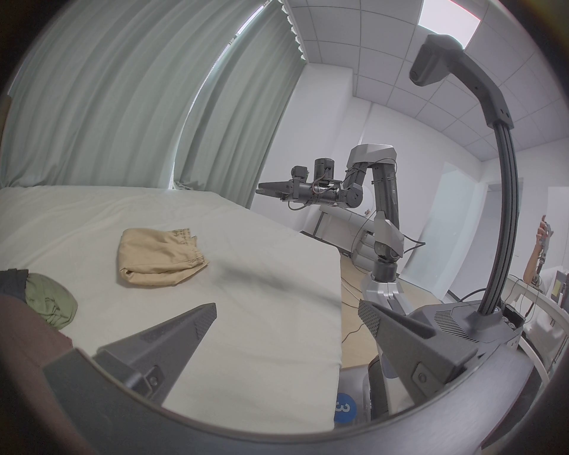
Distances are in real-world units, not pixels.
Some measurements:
Let me check the distance from the point at x=229, y=160 to the point at x=187, y=128.
0.67m
how far away is the point at x=314, y=349 from the camera in this shot
0.29m
So how far away from us is the point at x=229, y=160 in this picture?
1.66m
Report the depth value at the point at x=219, y=201.
1.32m
For the point at x=305, y=300 and the point at x=187, y=128, whose distance to the camera is larger?
The point at x=187, y=128
Does the camera see the point at x=239, y=189 from a shorter distance than the point at x=345, y=128? Return a boolean.
True
What distance separates the point at x=219, y=201 from the point at x=305, y=300?
1.17m
